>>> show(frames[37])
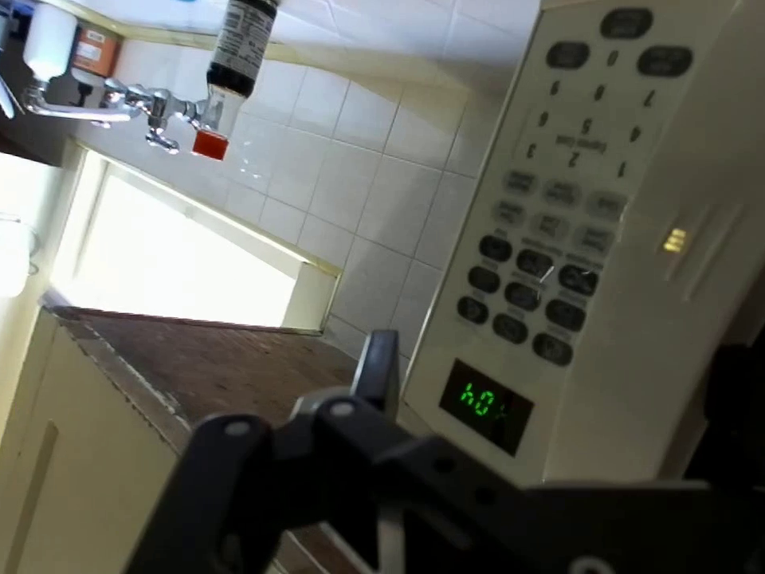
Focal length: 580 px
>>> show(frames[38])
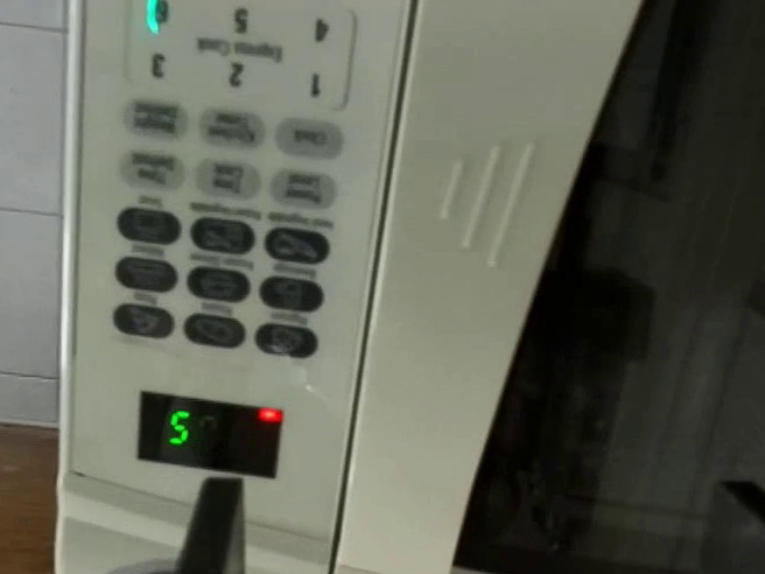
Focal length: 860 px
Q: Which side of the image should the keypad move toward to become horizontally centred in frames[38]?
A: Right
